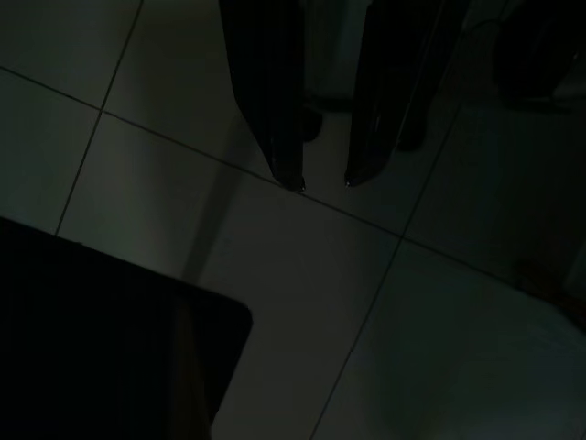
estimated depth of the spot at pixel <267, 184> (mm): 666
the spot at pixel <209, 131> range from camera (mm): 645
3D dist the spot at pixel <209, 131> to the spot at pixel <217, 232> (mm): 181
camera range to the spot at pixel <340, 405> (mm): 767
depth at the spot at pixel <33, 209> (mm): 636
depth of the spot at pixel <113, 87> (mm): 622
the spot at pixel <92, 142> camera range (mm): 631
